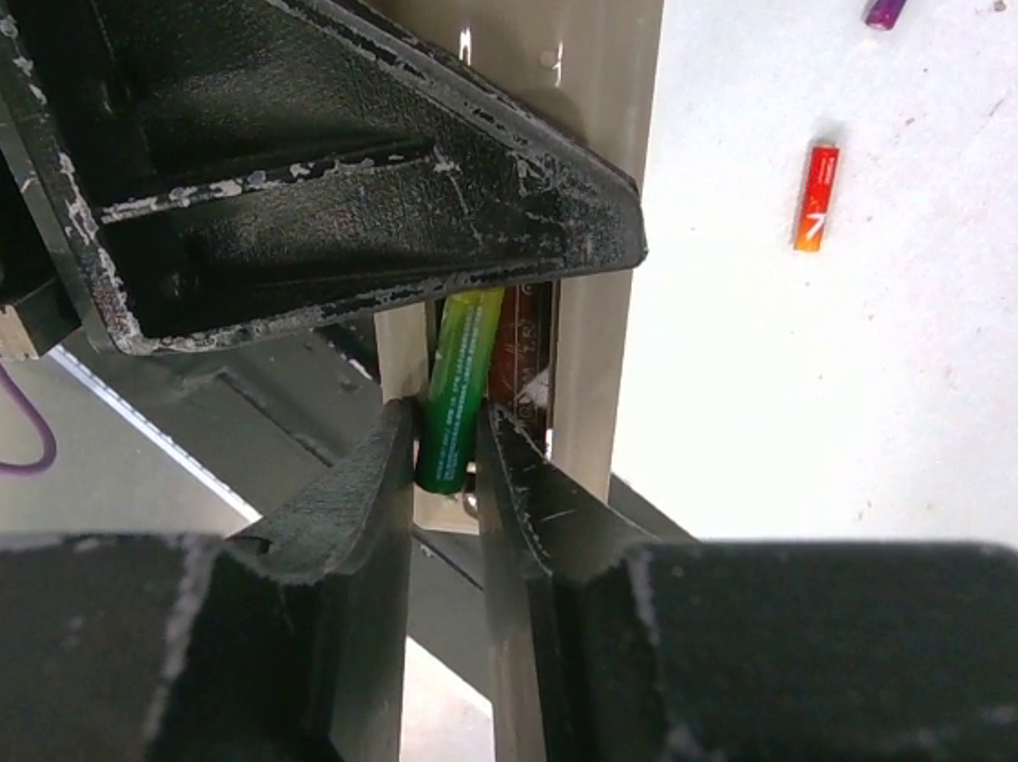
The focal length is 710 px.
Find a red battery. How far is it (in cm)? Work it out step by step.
Location: (824, 158)
Edges: (807, 250), (827, 145)
Span in the image = sqrt((827 - 807)**2 + (250 - 145)**2) = 107 px
Real span ~ 4.3 cm
Depth = focal length * real span / span in the image = 710 * 4.3 / 107 = 28.5 cm
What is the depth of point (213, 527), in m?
0.433
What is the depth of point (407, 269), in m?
0.114
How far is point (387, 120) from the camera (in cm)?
10.3
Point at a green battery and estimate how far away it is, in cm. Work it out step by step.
Location: (469, 327)
Edges: (430, 383), (484, 394)
Span in the image = sqrt((484 - 430)**2 + (394 - 383)**2) = 55 px
Real span ~ 1.0 cm
Depth = focal length * real span / span in the image = 710 * 1.0 / 55 = 12.9 cm
